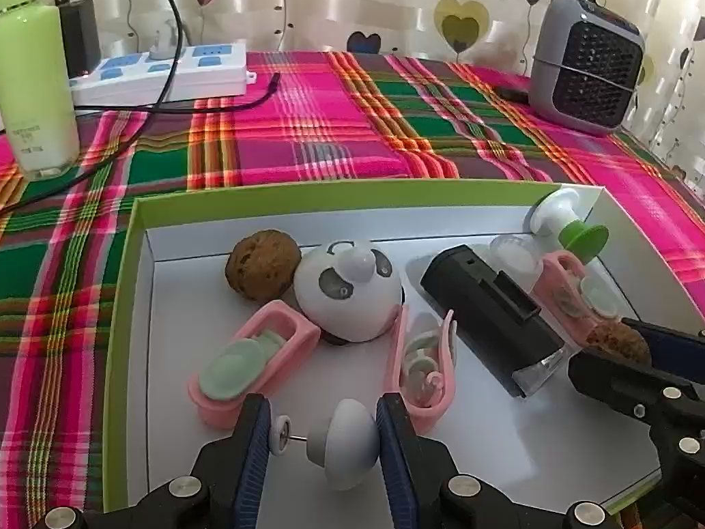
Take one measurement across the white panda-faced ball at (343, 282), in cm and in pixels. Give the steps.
Real size ≈ 3.9 cm
Edges: (320, 246), (377, 335)
Apparent size = √((377 - 320)² + (335 - 246)²) = 106 px
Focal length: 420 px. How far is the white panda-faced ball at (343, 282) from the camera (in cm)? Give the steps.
Depth = focal length × real size / apparent size = 420 × 3.9 / 106 = 15.5 cm
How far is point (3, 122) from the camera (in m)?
0.182
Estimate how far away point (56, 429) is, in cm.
12.3
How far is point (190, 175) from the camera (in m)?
0.220
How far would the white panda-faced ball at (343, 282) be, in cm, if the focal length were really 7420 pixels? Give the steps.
Depth = focal length × real size / apparent size = 7420 × 3.9 / 106 = 273.0 cm
